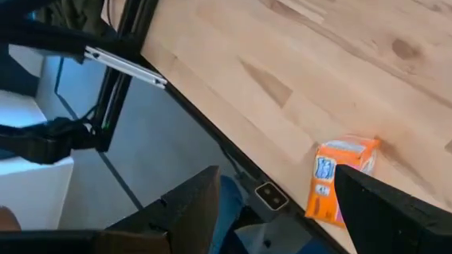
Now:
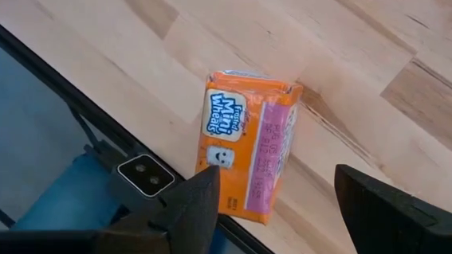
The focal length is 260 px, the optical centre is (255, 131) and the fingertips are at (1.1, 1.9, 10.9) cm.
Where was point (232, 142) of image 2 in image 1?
[328, 182]
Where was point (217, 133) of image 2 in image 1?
[321, 177]
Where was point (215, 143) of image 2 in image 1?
[320, 183]
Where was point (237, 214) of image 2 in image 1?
[331, 222]
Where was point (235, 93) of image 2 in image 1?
[331, 157]
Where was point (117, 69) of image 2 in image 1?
[251, 125]
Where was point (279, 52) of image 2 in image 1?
[362, 116]
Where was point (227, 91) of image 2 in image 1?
[326, 156]
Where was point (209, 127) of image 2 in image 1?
[316, 174]
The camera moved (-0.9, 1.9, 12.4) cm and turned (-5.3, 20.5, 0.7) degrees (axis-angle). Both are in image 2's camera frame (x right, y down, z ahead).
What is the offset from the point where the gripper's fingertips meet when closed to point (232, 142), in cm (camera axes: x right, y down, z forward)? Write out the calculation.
Same point in image 1: (328, 182)
Lens distortion: small
Corrected for the turn = (328, 182) rotated by (5.3, -20.5, -0.7) degrees = (233, 156)
Shift in y = 156 - 142 = 14 px
Pixels from centre = 156 - 131 = 25 px
Depth = (focal length · move down - pixels from centre · move ahead) / shift = (260 · 1.9 - 25 · 12.4) / 14 = (494 - 310) / 14 = 184 / 14 = 13.1 cm
Right of the camera = (x - centre x) · depth / focal length = (232 - 255) · 13.1 / 260 = -1.2 cm
Down from the camera = (y - centre y) · depth / focal length = (142 - 131) · 13.1 / 260 = 0.6 cm
Offset = (right, down, depth) - fingertips = (-1.2, 0.6, 13.1) - (1.1, 1.9, 10.9) = (-2.3, -1.3, 2.2) cm
If I closed now, would that point be between the fingertips? no
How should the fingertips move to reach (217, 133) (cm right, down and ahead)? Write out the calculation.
Same point in image 1: (321, 177)
Lens distortion: small, but the shift is too small to rely on once the turn is undone
Depth ≈ 12.3 cm
Right of the camera = (x - centre x) · depth / focal length = (217 - 255) · 12.3 / 260 = -1.8 cm
Down from the camera = (y - centre y) · depth / focal length = (133 - 131) · 12.3 / 260 = 0.1 cm
Offset = (right, down, depth) - fingertips = (-1.8, 0.1, 12.3) - (1.1, 1.9, 10.9) = (-2.9, -1.8, 1.4) cm
If I closed now, would that point be between the fingertips? no
